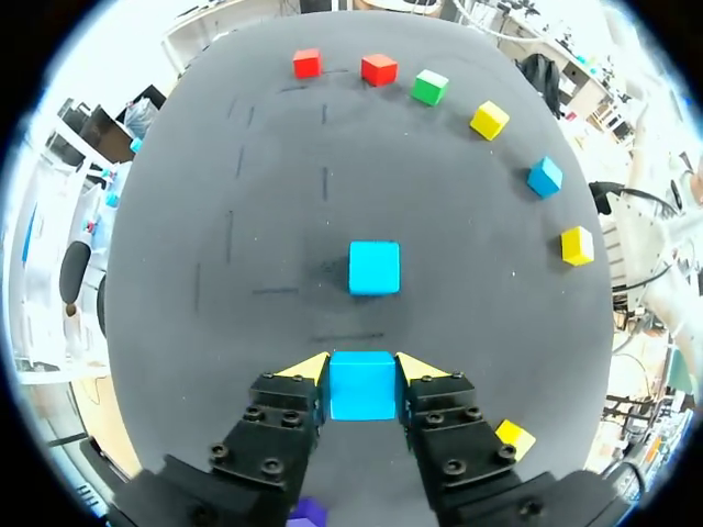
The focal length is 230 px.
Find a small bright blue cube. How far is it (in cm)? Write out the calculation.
Pixel: (375, 260)
Edges: (374, 240), (374, 294)
Apparent size = 294 - 240 = 54 px
True size: about 3.3 cm
Depth = focal length * true size / apparent size = 230 * 3.3 / 54 = 14.1 cm
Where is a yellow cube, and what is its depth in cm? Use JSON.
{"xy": [489, 120], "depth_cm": 17.9}
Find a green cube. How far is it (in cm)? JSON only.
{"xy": [431, 85], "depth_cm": 17.9}
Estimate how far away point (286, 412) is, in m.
0.06
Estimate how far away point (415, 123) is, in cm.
20.0
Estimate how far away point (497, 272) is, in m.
0.17
